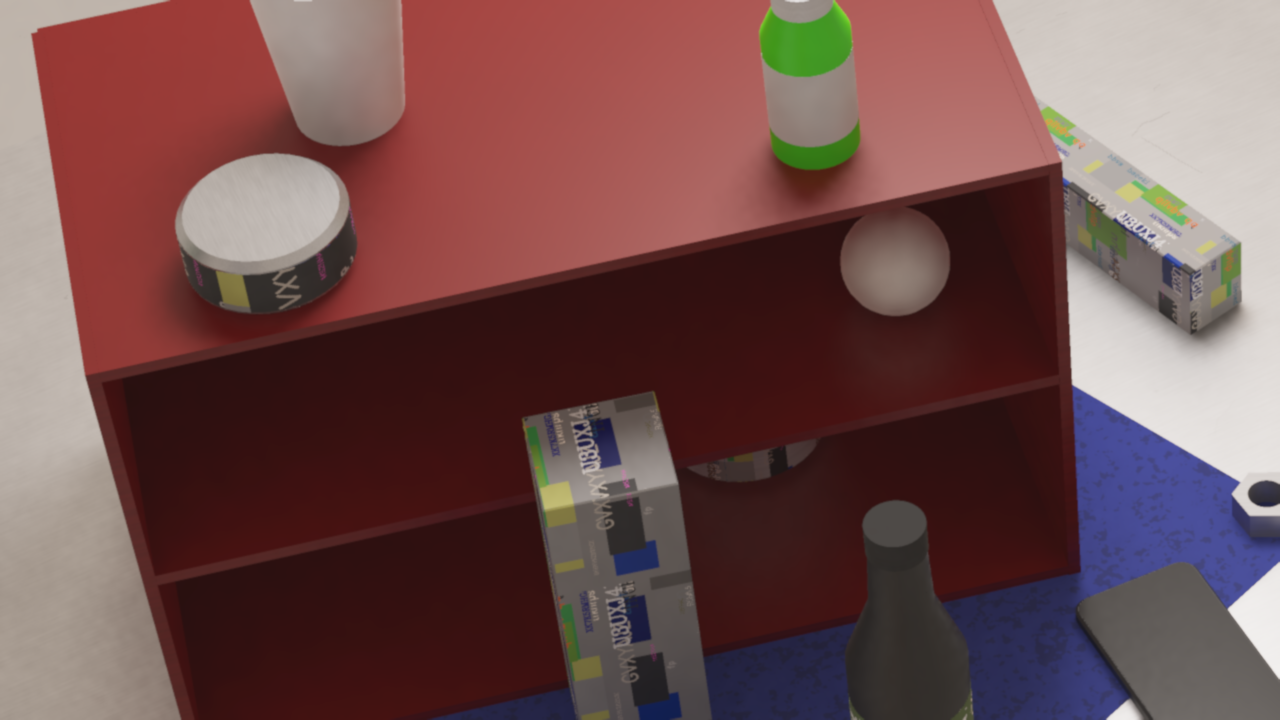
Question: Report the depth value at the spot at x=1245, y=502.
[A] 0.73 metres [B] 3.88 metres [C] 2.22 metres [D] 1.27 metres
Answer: [C]

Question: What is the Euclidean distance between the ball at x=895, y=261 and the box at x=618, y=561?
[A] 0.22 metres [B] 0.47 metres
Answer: [A]

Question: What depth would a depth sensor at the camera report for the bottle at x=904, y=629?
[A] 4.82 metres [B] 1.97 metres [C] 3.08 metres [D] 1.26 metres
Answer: [B]

